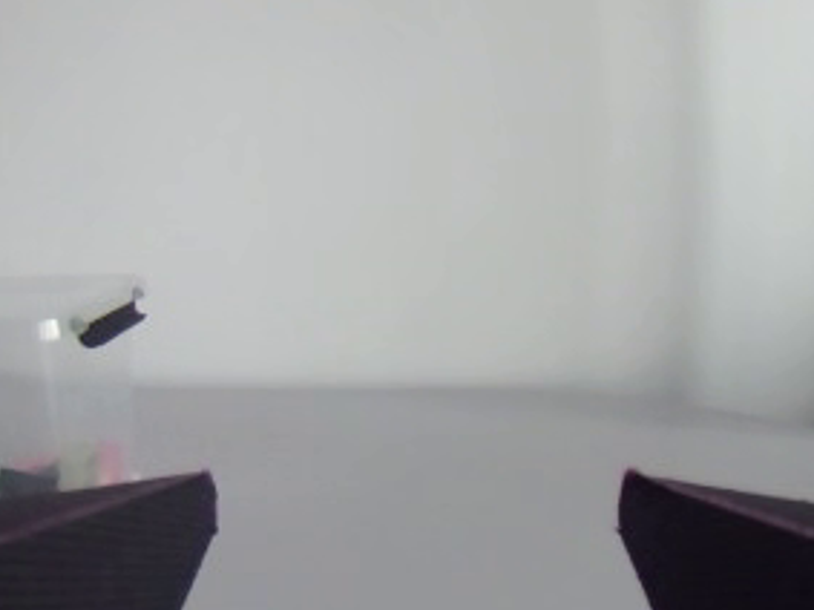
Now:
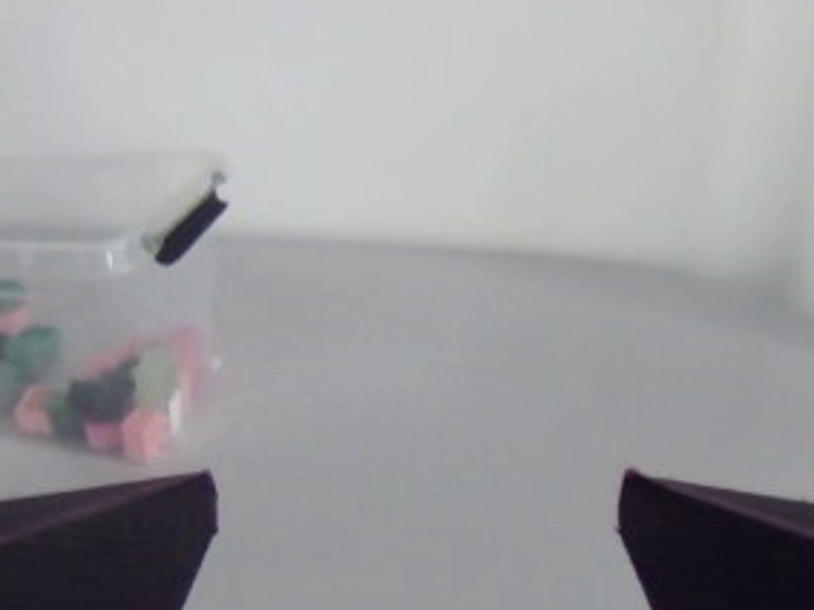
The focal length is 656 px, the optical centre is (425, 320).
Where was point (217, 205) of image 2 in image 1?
[136, 314]
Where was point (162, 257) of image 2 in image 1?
[87, 340]
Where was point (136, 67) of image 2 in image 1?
[63, 220]
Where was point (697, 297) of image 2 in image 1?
[592, 406]
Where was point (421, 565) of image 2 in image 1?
out of view
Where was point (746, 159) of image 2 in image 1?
[625, 275]
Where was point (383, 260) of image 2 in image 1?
[292, 398]
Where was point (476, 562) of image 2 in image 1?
out of view
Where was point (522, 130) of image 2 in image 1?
[413, 270]
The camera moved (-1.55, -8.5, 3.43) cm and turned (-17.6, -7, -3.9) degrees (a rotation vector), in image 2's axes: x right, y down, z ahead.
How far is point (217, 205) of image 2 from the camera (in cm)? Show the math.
Same point in image 1: (136, 314)
Lens distortion: too large to triangulate
Depth by eye ≈ 43.2 cm
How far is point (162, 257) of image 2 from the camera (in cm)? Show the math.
Same point in image 1: (87, 340)
Lens distortion: too large to triangulate
Depth by eye ≈ 35.9 cm
